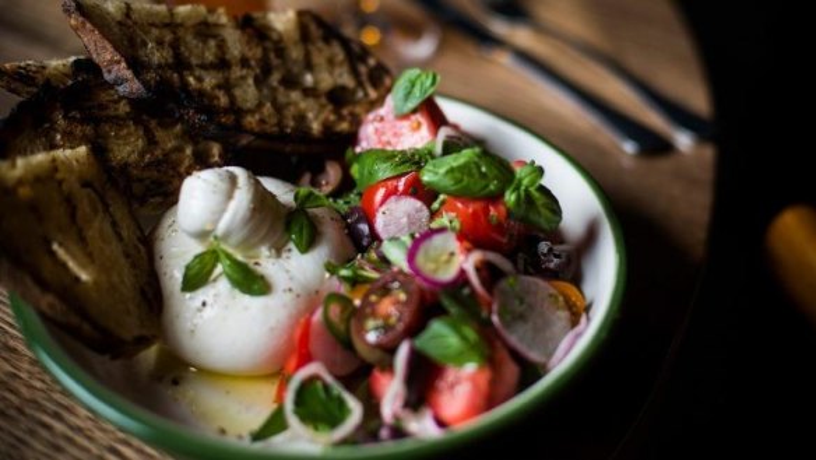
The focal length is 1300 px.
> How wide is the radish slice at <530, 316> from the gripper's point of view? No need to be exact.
33 mm
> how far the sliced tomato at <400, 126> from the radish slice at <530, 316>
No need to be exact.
Roughly 123 mm.
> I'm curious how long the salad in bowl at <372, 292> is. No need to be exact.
That's around 213 mm.
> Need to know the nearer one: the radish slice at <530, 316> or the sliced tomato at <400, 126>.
The radish slice is closer.
